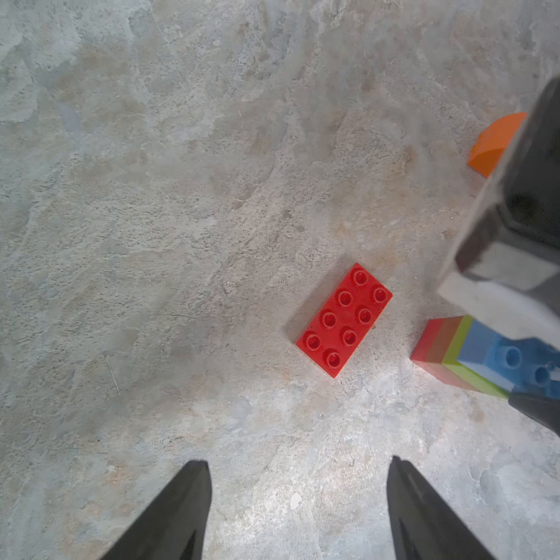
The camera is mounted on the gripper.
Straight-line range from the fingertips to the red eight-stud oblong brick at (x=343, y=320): 4.2 inches.
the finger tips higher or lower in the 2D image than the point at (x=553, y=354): Lower.
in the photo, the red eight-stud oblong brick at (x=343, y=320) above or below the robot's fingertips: Above.
